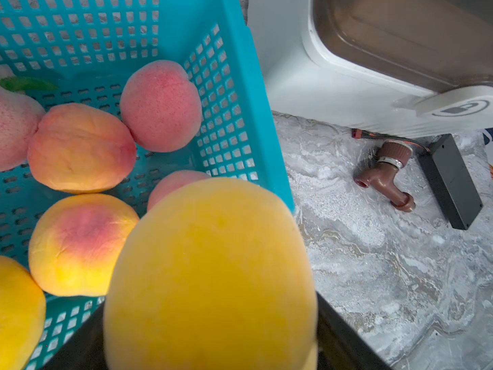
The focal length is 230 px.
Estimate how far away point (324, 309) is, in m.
0.09
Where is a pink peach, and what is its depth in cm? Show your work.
Pixel: (159, 102)
Edge pixels: (129, 128), (196, 87)
Size in pixels = √((196 − 129)² + (128 − 87)²) = 79 px
True size ≈ 6.4 cm
Depth = focal length × true size / size in pixels = 230 × 6.4 / 79 = 18.6 cm
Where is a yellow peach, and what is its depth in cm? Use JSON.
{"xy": [82, 231], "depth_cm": 16.0}
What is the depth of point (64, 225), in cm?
15.8
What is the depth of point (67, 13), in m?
0.17
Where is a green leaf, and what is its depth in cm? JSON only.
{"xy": [16, 84], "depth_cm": 17.5}
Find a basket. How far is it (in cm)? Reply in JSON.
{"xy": [75, 34], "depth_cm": 18.8}
